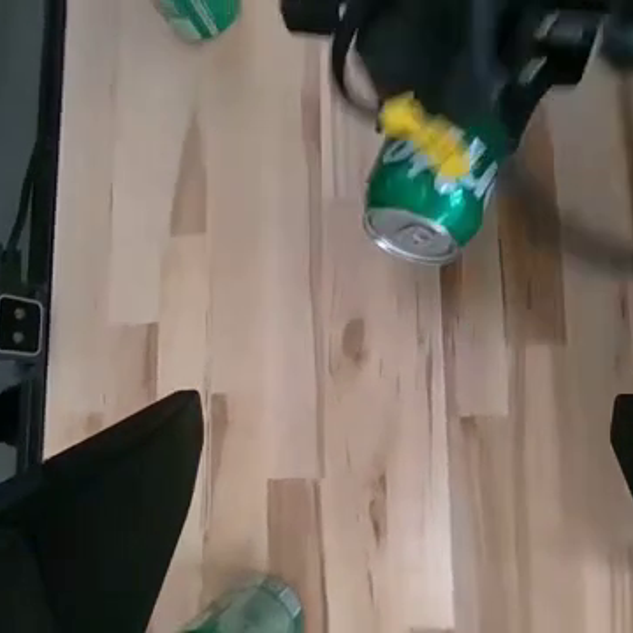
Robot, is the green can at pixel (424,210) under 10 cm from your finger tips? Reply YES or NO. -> NO
